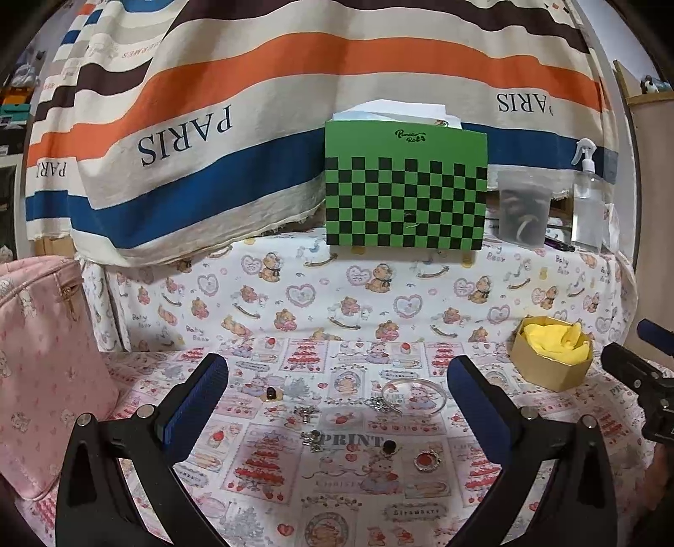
Checking: how far is the silver charm at <313, 440> from the point at <256, 294>? Tell me briefly.

Looks like 200 millimeters.

distance from camera to the point at <256, 294>? Tell me briefly.

Its depth is about 324 millimeters.

What's the depth to the point at <230, 325>? Tell me briefly.

About 345 millimeters.

distance from camera to the dark bead at <271, 394>? Tell me briefly.

242 millimeters, roughly.

how far the gold octagonal box at <551, 363> from the dark bead at <271, 394>
Tell me briefly.

I'd say 314 millimeters.

Report the depth value at the gold octagonal box at <551, 363>. Tell me briefly.

Close to 206 millimeters.

Tell me the distance between the dark stud at <390, 447> and the green checkered tissue box at <407, 189>. Tell me briefly.

Roughly 238 millimeters in a straight line.

Quick one: depth of the point at <380, 75>? Tell me briefly.

282 millimeters or so.

